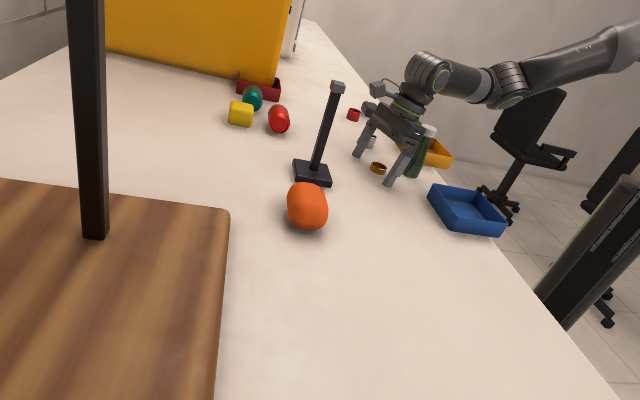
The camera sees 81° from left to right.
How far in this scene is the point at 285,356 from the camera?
0.370 meters

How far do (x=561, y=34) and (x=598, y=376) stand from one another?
3523 millimetres

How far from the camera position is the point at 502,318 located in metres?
0.510

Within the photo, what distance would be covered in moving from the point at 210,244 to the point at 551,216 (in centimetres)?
341.4

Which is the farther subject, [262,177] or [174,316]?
[262,177]

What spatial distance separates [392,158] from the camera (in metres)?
0.891

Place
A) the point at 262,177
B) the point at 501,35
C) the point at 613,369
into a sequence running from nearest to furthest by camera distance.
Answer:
the point at 262,177
the point at 613,369
the point at 501,35

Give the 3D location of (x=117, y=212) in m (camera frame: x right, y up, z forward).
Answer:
(-0.239, -0.015, 0.440)

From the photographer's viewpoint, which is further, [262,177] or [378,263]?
[262,177]

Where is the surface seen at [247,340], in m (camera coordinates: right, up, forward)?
(-0.073, -0.141, 0.374)

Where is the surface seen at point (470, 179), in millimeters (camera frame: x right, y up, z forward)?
(1353, 184, 3345)

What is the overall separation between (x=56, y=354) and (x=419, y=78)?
65.1cm

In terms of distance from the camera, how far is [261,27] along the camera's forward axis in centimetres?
97.1

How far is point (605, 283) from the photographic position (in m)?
1.180

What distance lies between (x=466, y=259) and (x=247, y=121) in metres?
0.510

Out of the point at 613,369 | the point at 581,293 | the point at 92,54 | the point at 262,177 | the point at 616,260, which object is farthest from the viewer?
the point at 613,369

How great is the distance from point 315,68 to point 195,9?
612mm

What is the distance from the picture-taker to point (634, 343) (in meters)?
1.986

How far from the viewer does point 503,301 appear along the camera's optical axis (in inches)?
21.35

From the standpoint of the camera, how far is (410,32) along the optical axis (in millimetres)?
2937

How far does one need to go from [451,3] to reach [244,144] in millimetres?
2796

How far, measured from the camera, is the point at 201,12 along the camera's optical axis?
93.2cm

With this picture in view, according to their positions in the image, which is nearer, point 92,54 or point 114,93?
point 92,54
